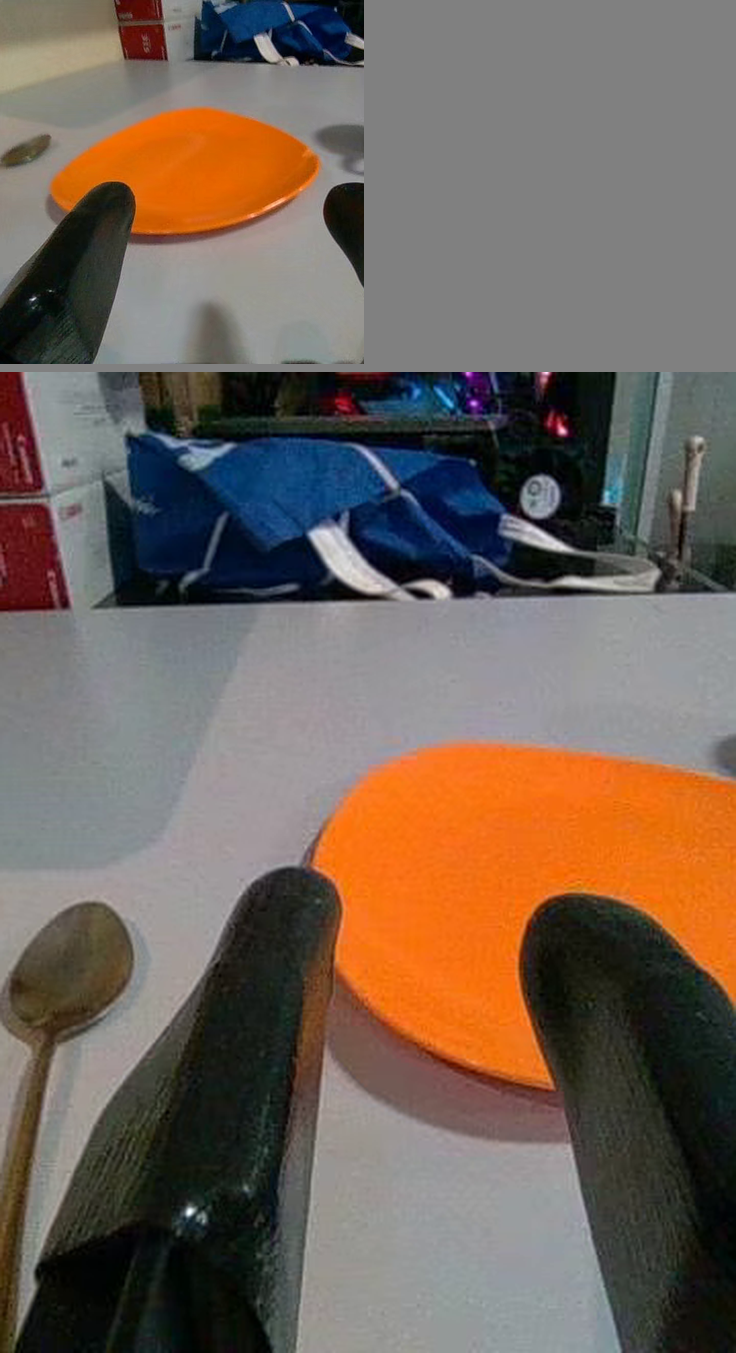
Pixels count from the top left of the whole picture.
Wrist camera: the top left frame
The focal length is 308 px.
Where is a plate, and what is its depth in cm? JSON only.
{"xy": [188, 167], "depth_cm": 28.6}
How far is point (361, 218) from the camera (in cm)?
8.2
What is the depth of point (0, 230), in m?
0.225
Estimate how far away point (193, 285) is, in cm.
17.3
